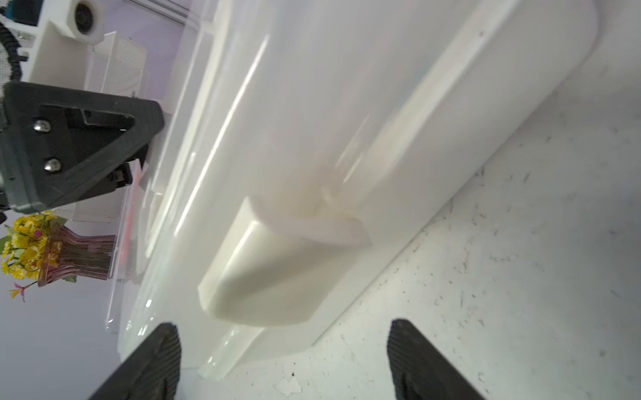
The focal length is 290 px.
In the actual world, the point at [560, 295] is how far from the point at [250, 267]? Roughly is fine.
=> 5 inches
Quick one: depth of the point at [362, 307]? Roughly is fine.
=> 8 inches
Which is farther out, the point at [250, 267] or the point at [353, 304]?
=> the point at [353, 304]
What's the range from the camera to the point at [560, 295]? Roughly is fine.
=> 5 inches
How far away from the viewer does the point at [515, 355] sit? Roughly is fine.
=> 5 inches
